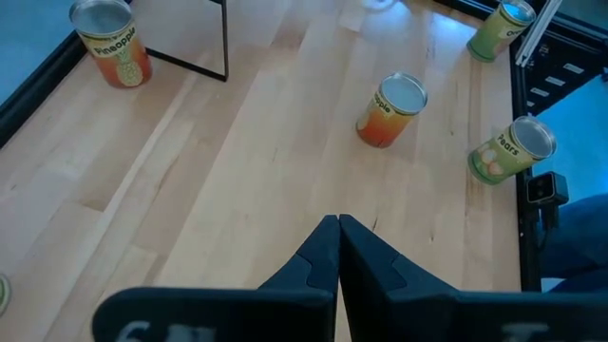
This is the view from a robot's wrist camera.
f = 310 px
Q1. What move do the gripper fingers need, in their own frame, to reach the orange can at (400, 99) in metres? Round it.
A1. Right: 0.11 metres / up: 0.01 metres / forward: 0.32 metres.

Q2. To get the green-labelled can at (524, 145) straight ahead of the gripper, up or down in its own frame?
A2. Down.

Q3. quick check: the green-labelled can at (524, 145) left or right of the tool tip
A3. Right.

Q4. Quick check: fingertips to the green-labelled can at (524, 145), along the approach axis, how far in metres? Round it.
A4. ~0.31 metres.

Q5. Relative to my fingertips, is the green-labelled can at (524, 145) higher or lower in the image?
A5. Higher.

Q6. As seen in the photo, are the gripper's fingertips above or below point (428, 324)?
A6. Above.

